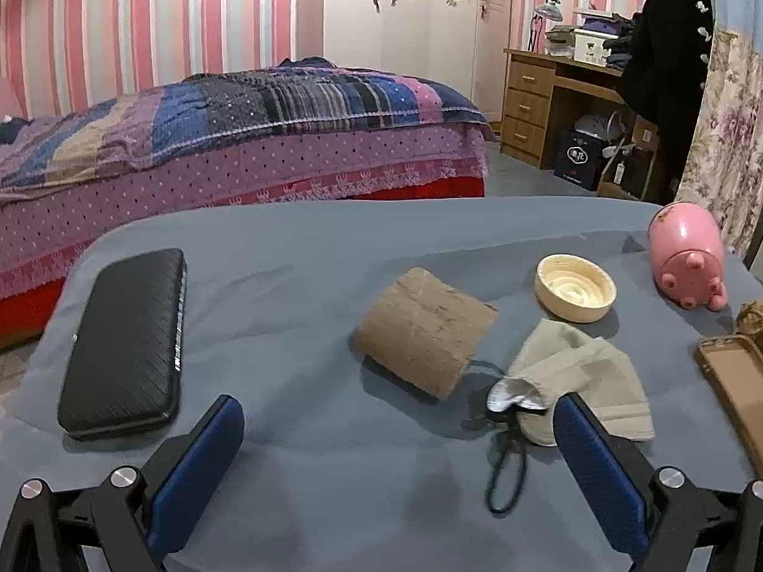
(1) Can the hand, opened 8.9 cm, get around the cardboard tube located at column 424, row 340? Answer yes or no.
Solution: yes
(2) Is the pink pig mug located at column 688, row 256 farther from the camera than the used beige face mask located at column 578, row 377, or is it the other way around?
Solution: the pink pig mug
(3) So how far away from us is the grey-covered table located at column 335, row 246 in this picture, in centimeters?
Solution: 29.0 cm
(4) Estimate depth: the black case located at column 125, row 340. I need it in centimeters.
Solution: 18.3 cm
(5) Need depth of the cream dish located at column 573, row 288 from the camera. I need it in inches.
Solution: 10.2 in
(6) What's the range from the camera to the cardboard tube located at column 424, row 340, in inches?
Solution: 7.0 in
